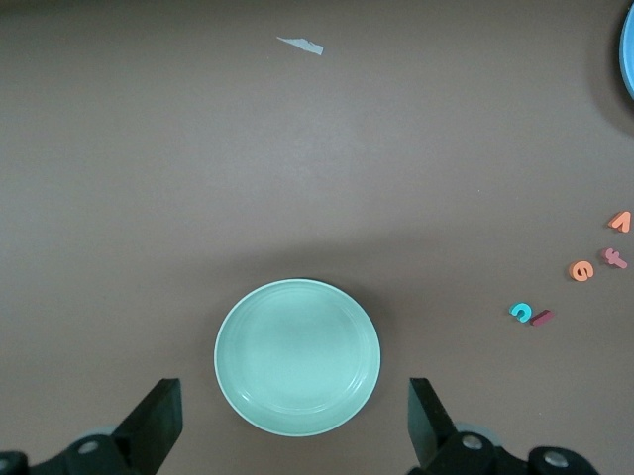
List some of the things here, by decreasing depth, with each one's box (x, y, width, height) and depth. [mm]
1. mint green plate: [215, 279, 165, 157]; 477 mm
2. orange foam letter: [569, 260, 25, 22]; 469 mm
3. white tape piece: [276, 37, 48, 18]; 437 mm

